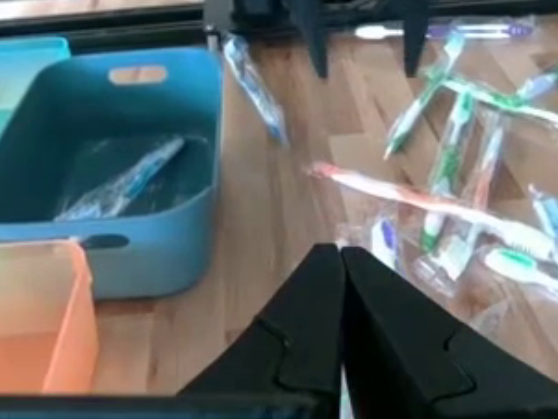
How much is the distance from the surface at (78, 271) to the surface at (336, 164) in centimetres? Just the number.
22.9
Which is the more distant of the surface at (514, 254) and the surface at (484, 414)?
surface at (514, 254)
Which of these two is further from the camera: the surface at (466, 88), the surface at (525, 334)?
surface at (466, 88)
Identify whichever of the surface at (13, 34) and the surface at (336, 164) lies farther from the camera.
surface at (13, 34)
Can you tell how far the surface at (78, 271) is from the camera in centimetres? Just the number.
32.7
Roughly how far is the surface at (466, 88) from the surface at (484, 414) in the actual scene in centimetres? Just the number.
53.2
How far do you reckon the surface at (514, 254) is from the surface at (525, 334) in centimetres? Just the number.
5.8
